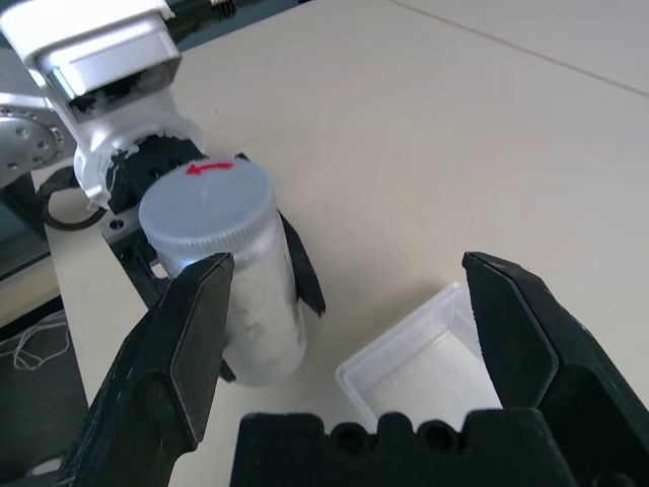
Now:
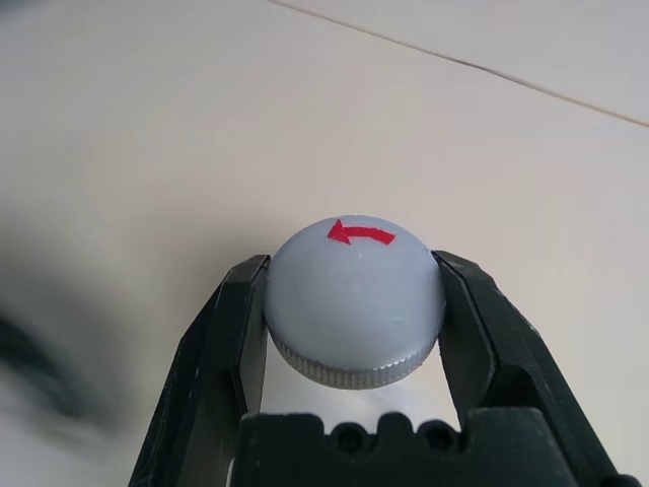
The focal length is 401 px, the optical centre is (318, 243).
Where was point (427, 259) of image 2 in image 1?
moved
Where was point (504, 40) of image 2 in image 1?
out of view
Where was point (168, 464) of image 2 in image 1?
on the gripper
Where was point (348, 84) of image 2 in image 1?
[556, 120]
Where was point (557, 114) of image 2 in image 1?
out of view
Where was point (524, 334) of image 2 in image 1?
on the gripper
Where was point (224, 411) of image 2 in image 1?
on the gripper
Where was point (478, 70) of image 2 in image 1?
out of view
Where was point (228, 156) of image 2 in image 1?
[431, 166]
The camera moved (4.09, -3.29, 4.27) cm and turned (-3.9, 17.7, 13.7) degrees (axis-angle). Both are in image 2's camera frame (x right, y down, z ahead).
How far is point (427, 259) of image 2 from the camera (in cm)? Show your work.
Same point in image 1: it moved, so can't triangulate
Estimated depth ~ 11.8 cm
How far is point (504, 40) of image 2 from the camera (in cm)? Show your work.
Same point in image 1: out of view, so can't triangulate
Estimated depth ~ 40.4 cm
